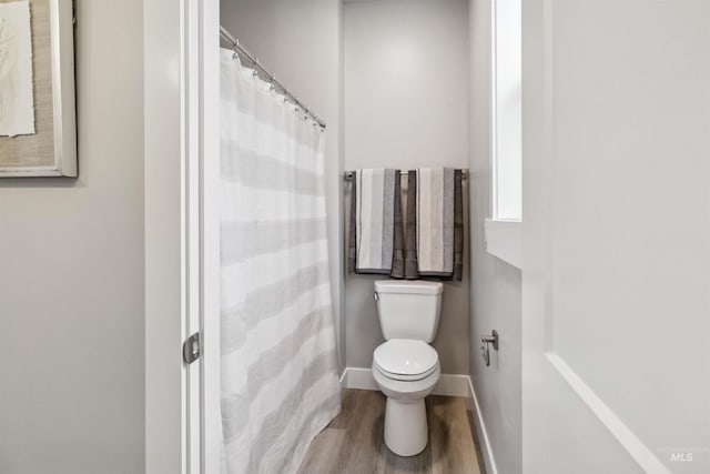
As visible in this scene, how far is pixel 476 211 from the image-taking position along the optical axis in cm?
190

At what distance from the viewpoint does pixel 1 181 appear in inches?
32.5

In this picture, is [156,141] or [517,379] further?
[517,379]

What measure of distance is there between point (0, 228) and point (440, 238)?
1960 mm

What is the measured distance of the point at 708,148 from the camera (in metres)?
0.25

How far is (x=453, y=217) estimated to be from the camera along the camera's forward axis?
217 centimetres

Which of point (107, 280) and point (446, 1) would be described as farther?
point (446, 1)

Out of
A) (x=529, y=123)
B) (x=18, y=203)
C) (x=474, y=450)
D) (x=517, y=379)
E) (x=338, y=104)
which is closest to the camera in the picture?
(x=529, y=123)

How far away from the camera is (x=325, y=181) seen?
2.18 meters

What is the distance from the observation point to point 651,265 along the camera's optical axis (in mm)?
297

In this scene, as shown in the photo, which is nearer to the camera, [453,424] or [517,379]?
[517,379]

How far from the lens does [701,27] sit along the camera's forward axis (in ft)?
0.82

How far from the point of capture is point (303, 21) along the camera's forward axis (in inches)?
85.5

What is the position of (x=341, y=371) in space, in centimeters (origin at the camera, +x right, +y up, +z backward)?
(-9, -90, -229)

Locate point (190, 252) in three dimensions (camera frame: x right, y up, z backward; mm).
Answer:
(-342, -32, -704)

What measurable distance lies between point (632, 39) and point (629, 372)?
0.32 metres

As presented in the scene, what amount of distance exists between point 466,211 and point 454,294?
0.56 metres

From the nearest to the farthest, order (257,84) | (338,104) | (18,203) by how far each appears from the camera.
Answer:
(18,203)
(257,84)
(338,104)

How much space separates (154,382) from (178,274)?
0.23m

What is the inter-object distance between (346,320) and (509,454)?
137 cm

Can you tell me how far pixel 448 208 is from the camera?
217cm

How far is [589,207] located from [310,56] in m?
2.18

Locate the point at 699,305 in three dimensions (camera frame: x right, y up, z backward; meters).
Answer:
(0.26, -0.05, -0.25)
